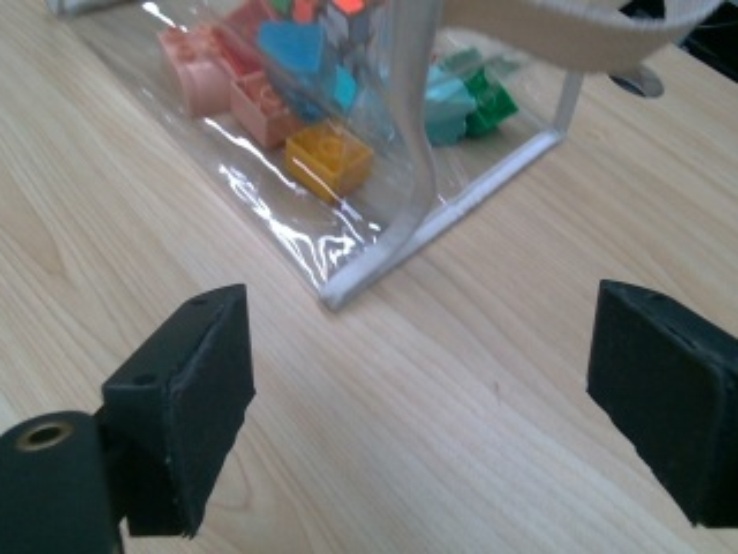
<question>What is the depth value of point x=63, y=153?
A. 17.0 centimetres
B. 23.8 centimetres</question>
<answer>B.</answer>
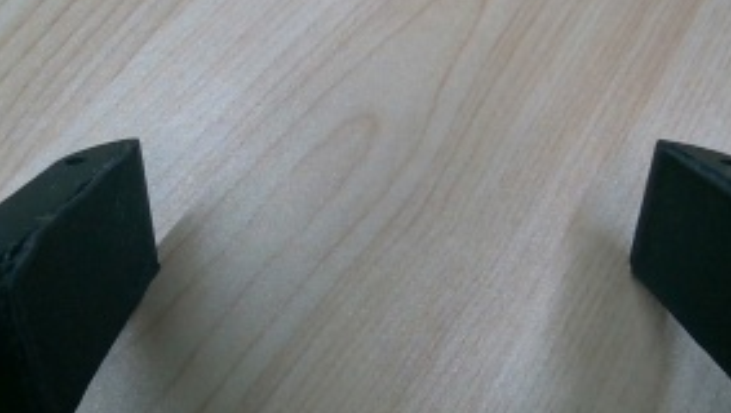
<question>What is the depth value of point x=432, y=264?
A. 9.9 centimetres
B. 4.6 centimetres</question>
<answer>A.</answer>
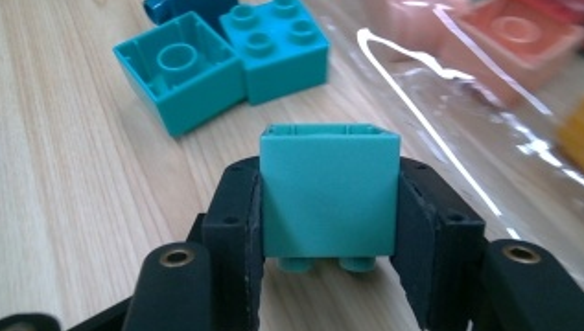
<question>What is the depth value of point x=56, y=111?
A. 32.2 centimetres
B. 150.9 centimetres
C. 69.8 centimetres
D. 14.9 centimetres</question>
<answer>D.</answer>
